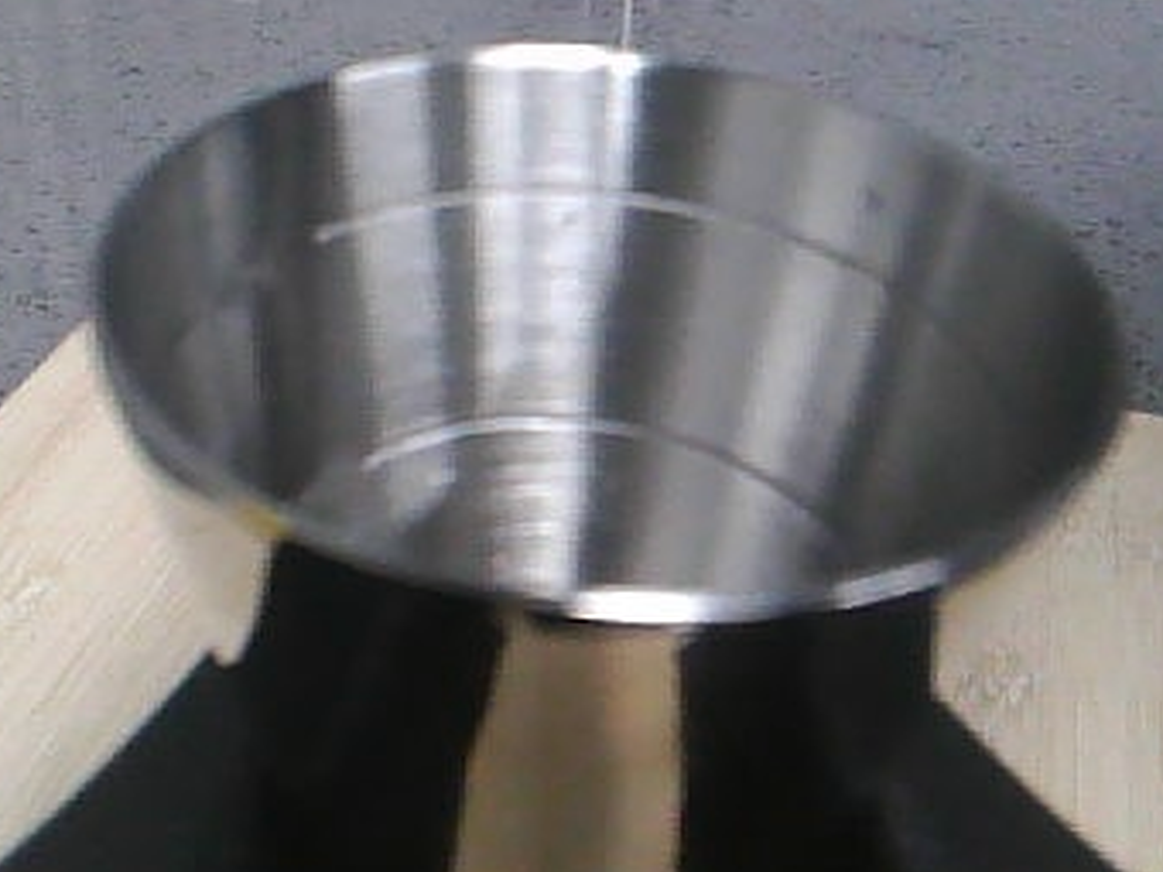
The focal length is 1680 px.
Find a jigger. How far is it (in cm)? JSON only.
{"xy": [607, 384], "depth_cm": 9.9}
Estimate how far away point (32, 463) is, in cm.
31.5
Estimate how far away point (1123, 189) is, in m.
0.469
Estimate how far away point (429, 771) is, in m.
0.065
